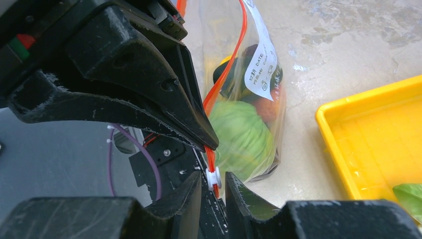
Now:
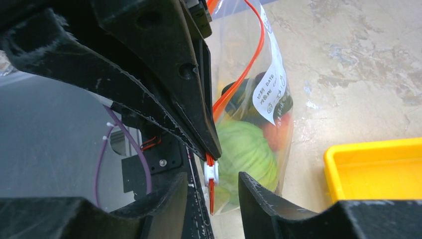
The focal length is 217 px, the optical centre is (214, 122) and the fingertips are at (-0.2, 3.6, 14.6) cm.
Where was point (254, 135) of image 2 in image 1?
[247, 114]
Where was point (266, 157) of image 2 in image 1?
[261, 133]
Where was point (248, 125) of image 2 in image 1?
[241, 105]
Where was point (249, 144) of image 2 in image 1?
[243, 125]
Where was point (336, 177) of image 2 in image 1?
[329, 134]
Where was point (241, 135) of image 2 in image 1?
[235, 117]
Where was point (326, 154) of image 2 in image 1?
[317, 115]
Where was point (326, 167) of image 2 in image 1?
[319, 126]
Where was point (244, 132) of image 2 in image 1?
[237, 114]
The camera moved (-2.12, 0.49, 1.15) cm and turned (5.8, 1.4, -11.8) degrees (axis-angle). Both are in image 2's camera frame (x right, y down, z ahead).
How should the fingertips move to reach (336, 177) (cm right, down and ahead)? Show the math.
Same point in image 1: (329, 134)
Lens distortion: small
Without the rotation = (329, 134) rotated by (-5.8, -1.4, 11.8) degrees = (317, 179)
Parallax in x = 317 - 336 = -19 px
Pixels from centre = 317 - 214 = 103 px
Depth = (focal length * move right - pixels from centre * move ahead) / parallax = (217 * (-2.12) - 103 * 1.15) / (-19) = (-460.04 - 118.45) / (-19) = -578.49 / (-19) = 30.4 cm
Right of the camera ≈ 17.3 cm
Down from the camera ≈ 7.8 cm
Offset = (right, down, depth) - fingertips = (17.3, 7.8, 30.4) - (-0.2, 3.6, 14.6) = (17.5, 4.2, 15.8) cm
Between the fingers? no
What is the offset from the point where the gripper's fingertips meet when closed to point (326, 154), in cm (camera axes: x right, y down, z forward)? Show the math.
Same point in image 1: (317, 115)
Lens distortion: small
Without the rotation = (317, 115) rotated by (-5.8, -1.4, 11.8) degrees = (308, 157)
Parallax in x = 308 - 326 = -18 px
Pixels from centre = 308 - 214 = 94 px
Depth = (focal length * move right - pixels from centre * move ahead) / parallax = (217 * (-2.12) - 94 * 1.15) / (-18) = (-460.04 - 108.1) / (-18) = -568.14 / (-18) = 31.6 cm
Right of the camera ≈ 16.5 cm
Down from the camera ≈ 4.8 cm
Offset = (right, down, depth) - fingertips = (16.5, 4.8, 31.6) - (-0.2, 3.6, 14.6) = (16.7, 1.2, 17.0) cm
Between the fingers? no
